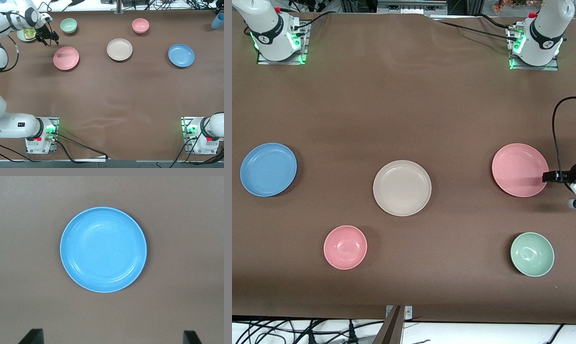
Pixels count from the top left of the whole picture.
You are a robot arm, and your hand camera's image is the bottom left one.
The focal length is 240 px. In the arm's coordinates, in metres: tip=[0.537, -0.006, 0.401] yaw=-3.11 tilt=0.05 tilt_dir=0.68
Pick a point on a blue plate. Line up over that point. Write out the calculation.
Blue plate: pixel (103, 249)
Where the gripper would land: (131, 250)
Gap right in the picture ≈ -0.065 m
Gap up in the picture ≈ 0.003 m
Picture right, in the arm's axes = (cos(yaw), sin(yaw)) = (cos(-3.11), sin(-3.11)) = (-1.000, -0.032)
Picture up, in the arm's axes = (-sin(yaw), cos(yaw)) = (0.032, -1.000)
Move = gap right × picture right + gap up × picture up = -0.065 × (-1.000, -0.032) + 0.003 × (0.032, -1.000) = (0.065, -0.001) m
Goal = tip + move = (0.537, -0.006) + (0.065, -0.001) = (0.602, -0.007) m
Distance to move = √(0.065² + (-0.001)²) = 0.065 m
Lined up before the move (within 0.02 m)? 0.065 ≥ 0.02, so no
